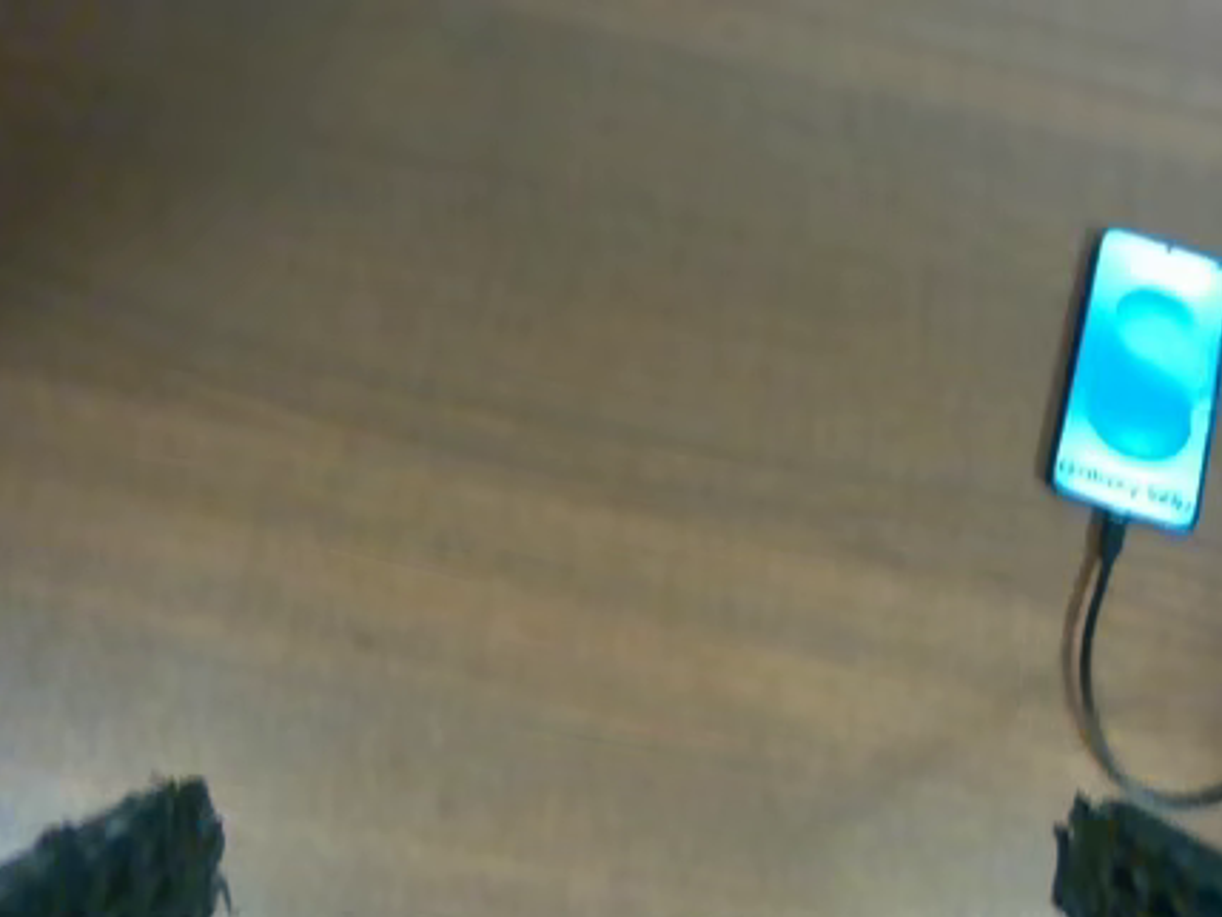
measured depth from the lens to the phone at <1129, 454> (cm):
46.5
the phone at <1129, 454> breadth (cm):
7.8
